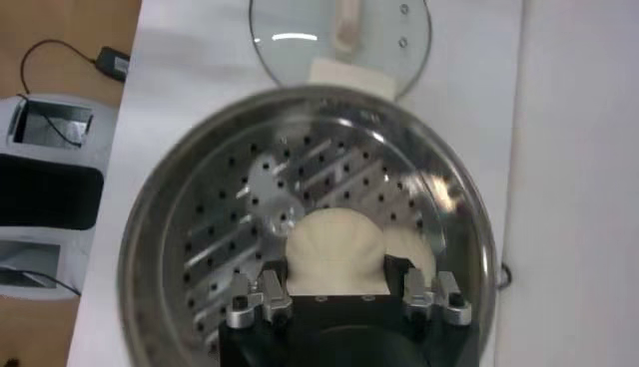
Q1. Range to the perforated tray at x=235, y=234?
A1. Close to 12.6 inches.

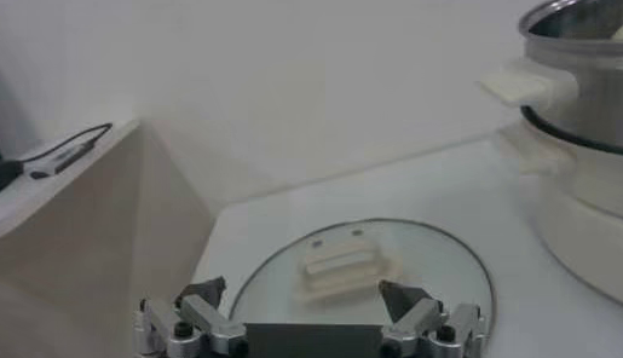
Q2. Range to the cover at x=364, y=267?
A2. Close to 15.8 inches.

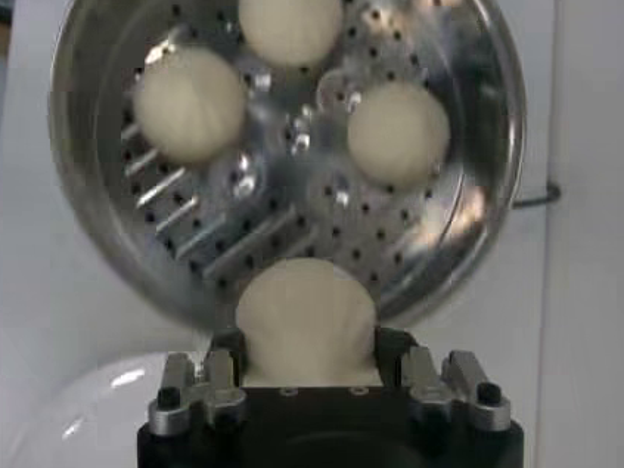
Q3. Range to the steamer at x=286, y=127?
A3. Close to 14.6 inches.

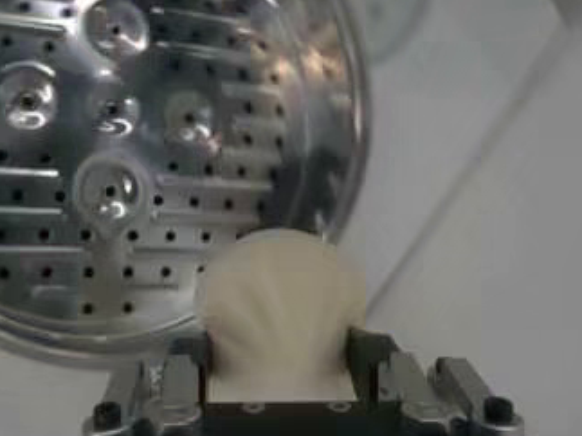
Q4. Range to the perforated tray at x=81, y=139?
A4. Close to 14.6 inches.

